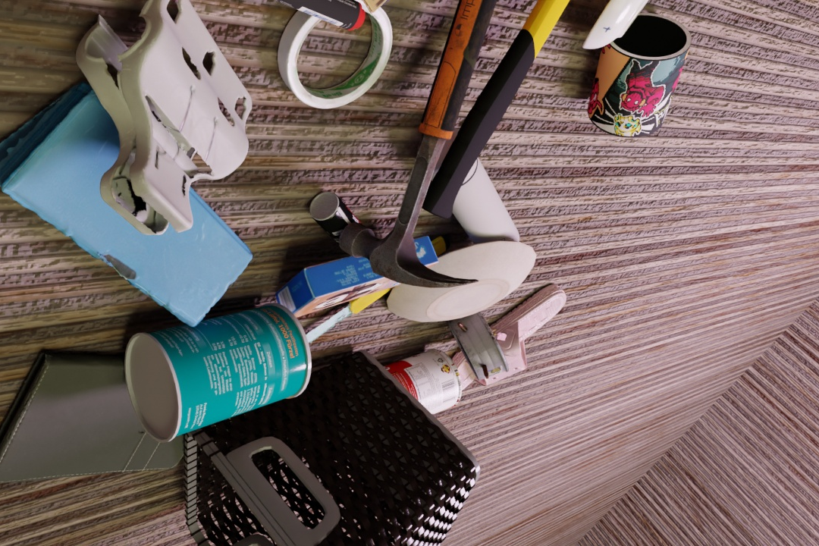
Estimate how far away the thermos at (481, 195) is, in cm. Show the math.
Edge pixels: (476, 158), (519, 241)
Real size parallel to the image plane ≈ 10.1 cm
Size in the image = sqrt((519 - 476)^2 + (241 - 158)^2) = 93 px
Focal length ≈ 700 px
Distance from the camera = focal length * real size / size in the image = 700 * 10.1 / 93 = 76.0 cm
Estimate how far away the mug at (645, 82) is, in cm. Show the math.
Edge pixels: (656, 15), (615, 135)
Real size parallel to the image plane ≈ 13.5 cm
Size in the image = sqrt((656 - 615)^2 + (135 - 15)^2) = 127 px
Distance from the camera = focal length * real size / size in the image = 700 * 13.5 / 127 = 74.4 cm
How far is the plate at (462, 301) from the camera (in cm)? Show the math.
Edge pixels: (387, 307), (535, 258)
Real size parallel to the image plane ≈ 18.9 cm
Size in the image = sqrt((535 - 387)^2 + (307 - 258)^2) = 156 px
Distance from the camera = focal length * real size / size in the image = 700 * 18.9 / 156 = 84.8 cm
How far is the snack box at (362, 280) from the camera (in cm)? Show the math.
Edge pixels: (276, 302), (436, 248)
Real size parallel to the image plane ≈ 17.5 cm
Size in the image = sqrt((436 - 276)^2 + (302 - 248)^2) = 169 px
Distance from the camera = focal length * real size / size in the image = 700 * 17.5 / 169 = 72.5 cm
